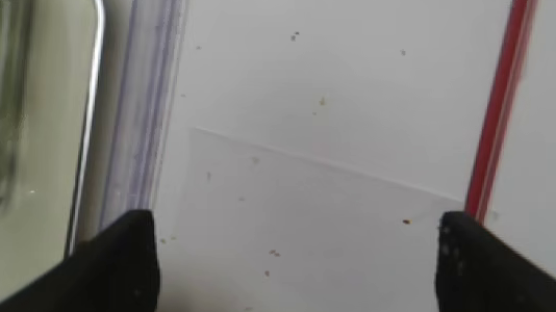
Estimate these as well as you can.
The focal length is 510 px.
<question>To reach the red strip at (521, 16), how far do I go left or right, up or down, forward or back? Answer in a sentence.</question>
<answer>The fingertips need to go 4.2 inches to the right, 1.0 inches up and 5.6 inches forward.</answer>
